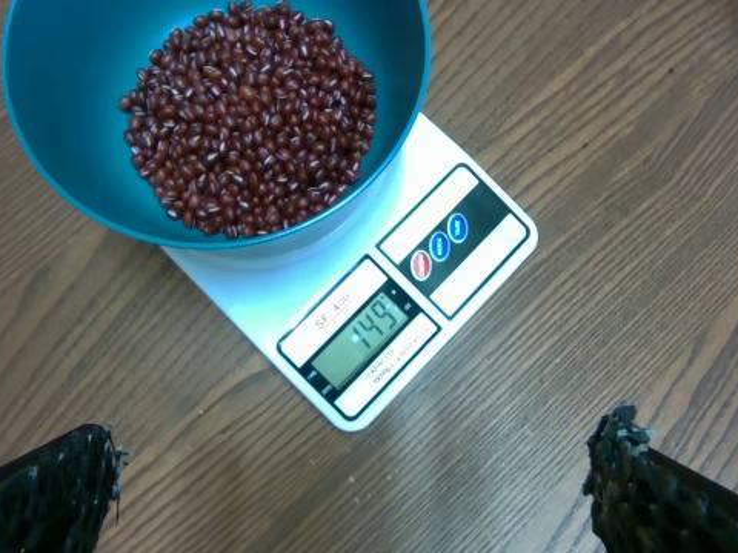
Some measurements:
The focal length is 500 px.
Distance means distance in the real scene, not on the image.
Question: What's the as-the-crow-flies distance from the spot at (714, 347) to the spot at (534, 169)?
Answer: I get 14.2 cm.

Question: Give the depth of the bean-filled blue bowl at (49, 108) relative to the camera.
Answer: Somewhere near 20.4 cm.

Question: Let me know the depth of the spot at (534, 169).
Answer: It's about 29.7 cm away.

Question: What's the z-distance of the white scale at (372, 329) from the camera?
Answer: Close to 25.9 cm.

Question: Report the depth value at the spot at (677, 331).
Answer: The camera is 28.2 cm from the spot at (677, 331).

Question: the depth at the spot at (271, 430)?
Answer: The camera is 26.4 cm from the spot at (271, 430).

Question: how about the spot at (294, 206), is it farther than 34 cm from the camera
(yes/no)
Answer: no

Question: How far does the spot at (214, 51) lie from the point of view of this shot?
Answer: Approximately 24.5 cm.

